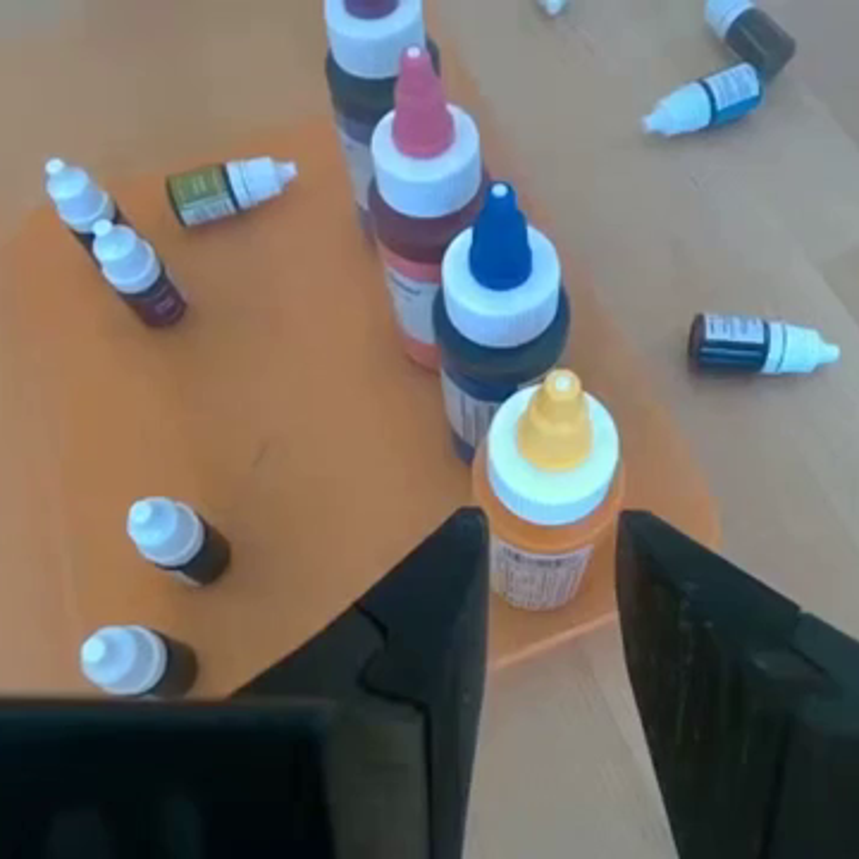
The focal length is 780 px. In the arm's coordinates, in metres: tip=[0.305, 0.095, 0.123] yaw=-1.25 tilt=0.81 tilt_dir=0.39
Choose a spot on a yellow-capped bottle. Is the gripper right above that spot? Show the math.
Yellow-capped bottle: at (549, 490)
Spot straight below the gripper: (546, 689)
Offset right in the picture ≈ 0.000 m
Offset up in the picture ≈ 0.026 m
Picture right, in the arm's axes = (cos(yaw), sin(yaw)) = (cos(-1.25), sin(-1.25)) = (0.315, -0.949)
Picture up, in the arm's axes = (-sin(yaw), cos(yaw)) = (0.949, 0.315)
Move = offset right × picture right + offset up × picture up = 0.000 × (0.315, -0.949) + 0.026 × (0.949, 0.315) = (0.025, 0.008) m
Goal = tip + move = (0.305, 0.095) + (0.025, 0.008) = (0.330, 0.103) m
Length of the move = √(0.025² + 0.008²) = 0.026 m
Lined up (within 0.02 m)? 0.026 ≥ 0.02, so no
